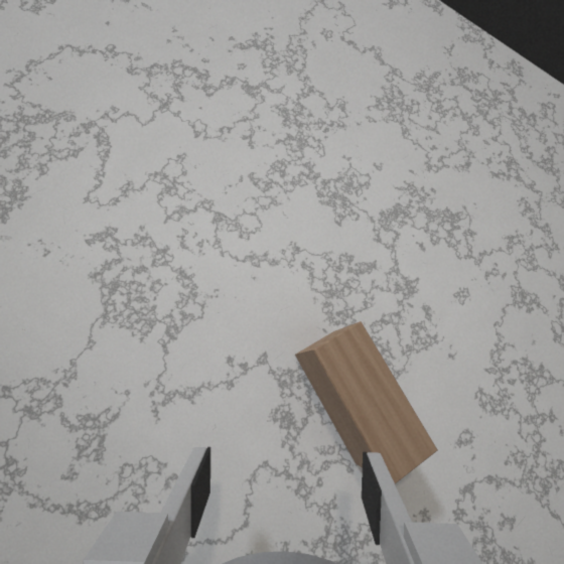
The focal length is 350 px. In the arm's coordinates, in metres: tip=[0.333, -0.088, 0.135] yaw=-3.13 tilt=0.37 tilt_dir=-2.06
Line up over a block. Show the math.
Block: at (366, 400)
Spot straight below the gripper: (266, 442)
Offset right in the picture: about 0.047 m
Offset up in the picture: about 0.030 m
Picture right, in the arm's axes = (cos(yaw), sin(yaw)) = (cos(-3.13), sin(-3.13)) = (-1.000, -0.012)
Picture up, in the arm's axes = (-sin(yaw), cos(yaw)) = (0.012, -1.000)
Move = offset right * picture right + offset up * picture up = 0.047 * (-1.000, -0.012) + 0.030 * (0.012, -1.000) = (-0.047, -0.031) m
New position = tip + move = (0.333, -0.088) + (-0.047, -0.031) = (0.286, -0.119) m
Length of the move = sqrt((-0.047)^2 + (-0.031)^2) = 0.056 m
Lined up already (within 0.02 m)? 0.056 >= 0.02, so no
